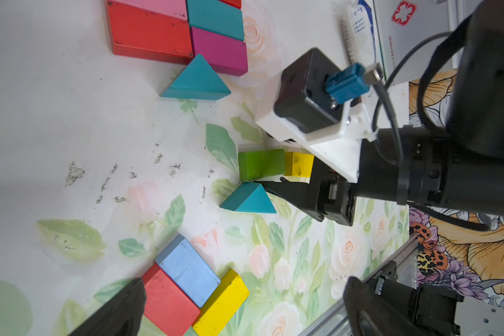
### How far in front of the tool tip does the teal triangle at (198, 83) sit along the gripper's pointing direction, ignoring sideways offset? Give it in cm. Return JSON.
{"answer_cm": 12.1}

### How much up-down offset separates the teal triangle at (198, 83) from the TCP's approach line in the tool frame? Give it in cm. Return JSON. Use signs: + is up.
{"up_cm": 7.5}

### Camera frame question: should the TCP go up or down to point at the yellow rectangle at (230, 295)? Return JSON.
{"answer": "down"}

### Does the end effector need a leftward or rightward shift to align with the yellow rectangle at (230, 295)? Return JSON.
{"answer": "left"}

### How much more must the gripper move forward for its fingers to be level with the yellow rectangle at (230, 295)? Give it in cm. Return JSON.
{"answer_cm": 7.3}

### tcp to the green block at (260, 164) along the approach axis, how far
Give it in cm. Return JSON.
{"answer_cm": 15.0}

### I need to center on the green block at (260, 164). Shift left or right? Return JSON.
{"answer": "right"}

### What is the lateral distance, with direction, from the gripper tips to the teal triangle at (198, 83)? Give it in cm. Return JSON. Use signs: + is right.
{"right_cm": -4.1}

